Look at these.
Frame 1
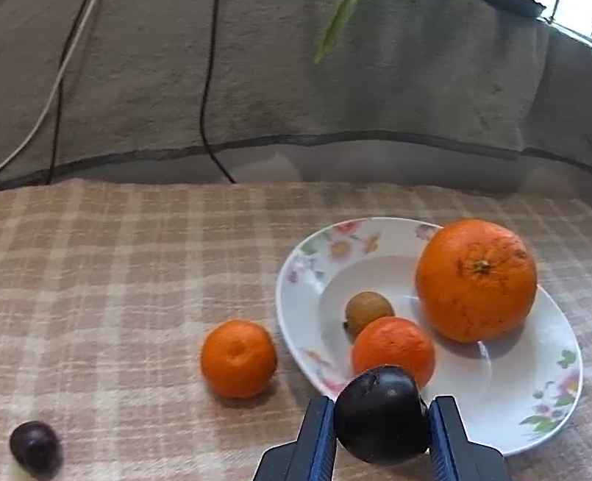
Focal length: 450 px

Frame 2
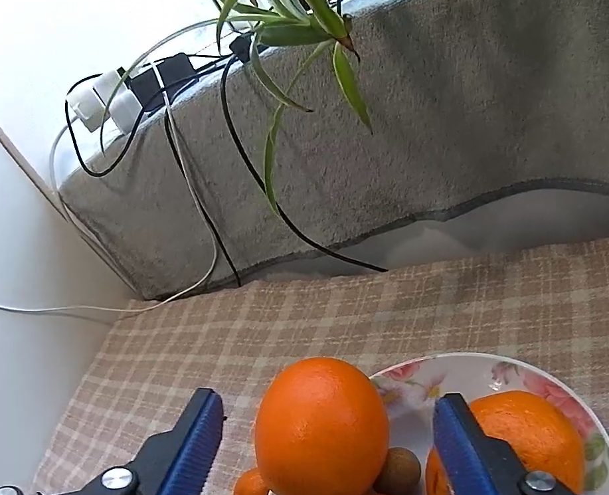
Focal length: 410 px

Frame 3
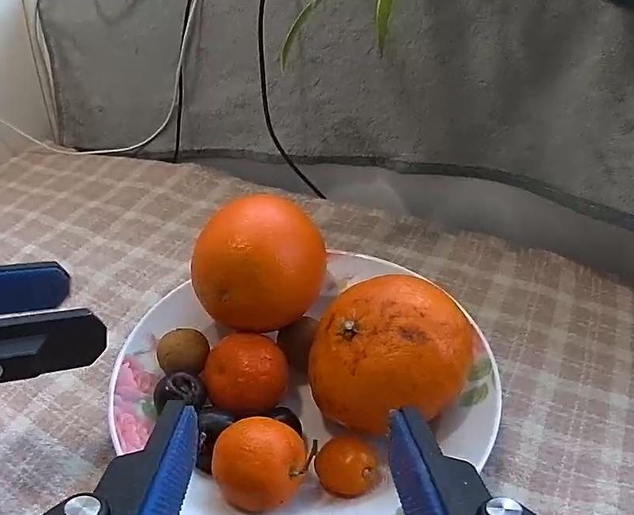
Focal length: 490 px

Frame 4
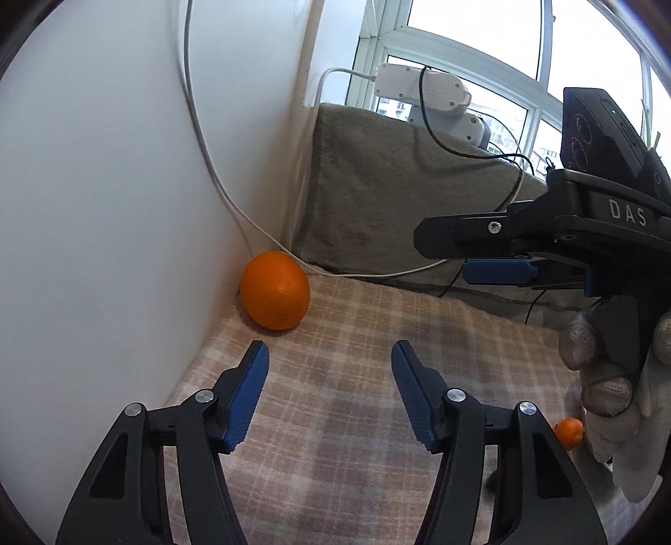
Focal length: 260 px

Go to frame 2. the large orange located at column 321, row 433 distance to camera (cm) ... 15.2
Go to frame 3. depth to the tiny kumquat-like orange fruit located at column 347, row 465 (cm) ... 18.1
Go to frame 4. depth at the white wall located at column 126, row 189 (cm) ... 8.6
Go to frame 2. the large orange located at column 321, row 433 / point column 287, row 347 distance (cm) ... 17.5
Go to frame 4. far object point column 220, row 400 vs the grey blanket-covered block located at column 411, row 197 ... grey blanket-covered block located at column 411, row 197
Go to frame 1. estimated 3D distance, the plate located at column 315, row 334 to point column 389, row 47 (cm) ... 26.0
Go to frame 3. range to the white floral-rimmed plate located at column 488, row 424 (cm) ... 18.5
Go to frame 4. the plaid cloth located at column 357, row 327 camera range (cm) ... 25.5
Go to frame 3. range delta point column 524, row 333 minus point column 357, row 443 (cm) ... 8.3
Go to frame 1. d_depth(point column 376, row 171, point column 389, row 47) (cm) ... 7.7
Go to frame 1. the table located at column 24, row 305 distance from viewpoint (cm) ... 23.6
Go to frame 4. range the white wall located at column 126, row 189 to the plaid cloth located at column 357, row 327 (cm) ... 22.6
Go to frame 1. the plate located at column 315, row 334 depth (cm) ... 22.6
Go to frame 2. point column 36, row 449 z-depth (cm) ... 39.1
